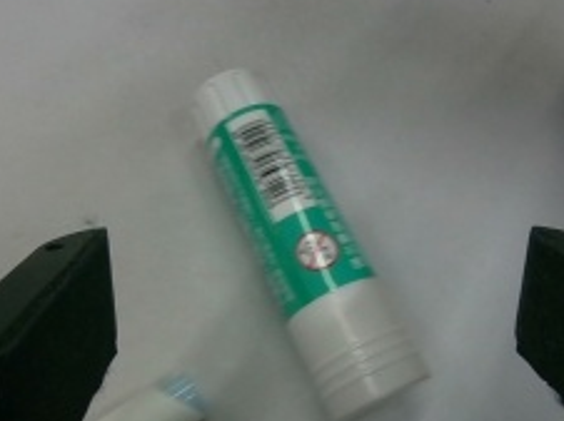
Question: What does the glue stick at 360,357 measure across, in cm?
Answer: 2.3 centimetres

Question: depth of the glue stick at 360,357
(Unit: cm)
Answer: 11.9 centimetres

